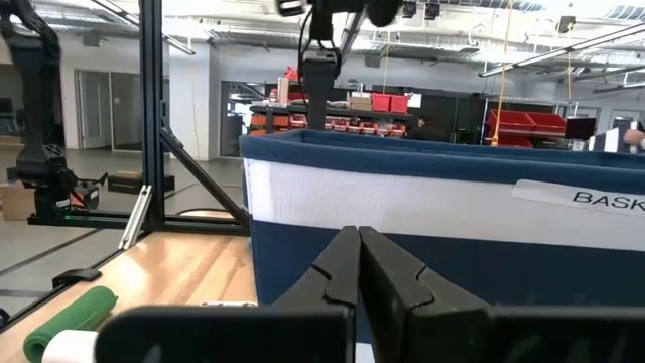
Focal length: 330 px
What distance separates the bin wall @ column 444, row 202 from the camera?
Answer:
It's about 14.5cm away.
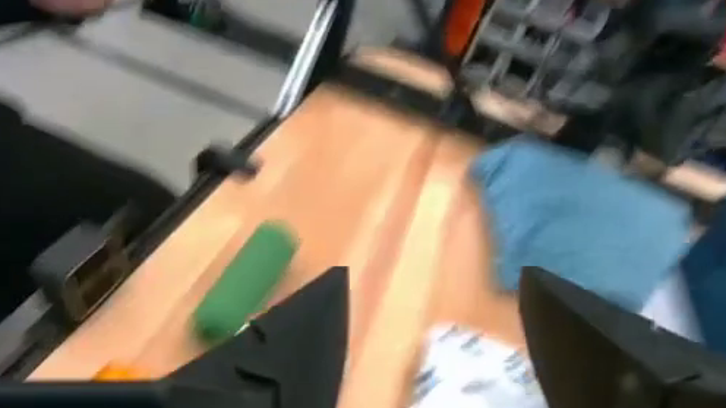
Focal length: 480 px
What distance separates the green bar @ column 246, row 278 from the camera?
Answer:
It's about 34.3cm away.
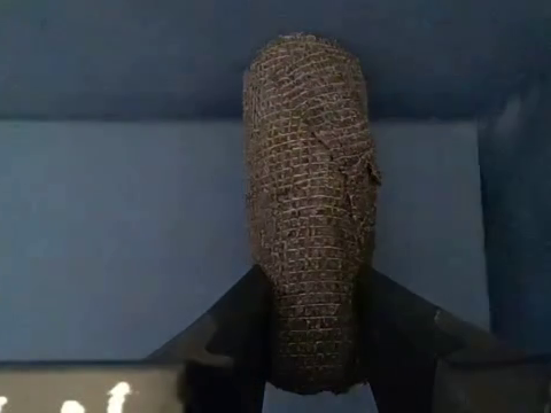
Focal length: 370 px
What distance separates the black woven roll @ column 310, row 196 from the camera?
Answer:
It's about 9.4cm away.
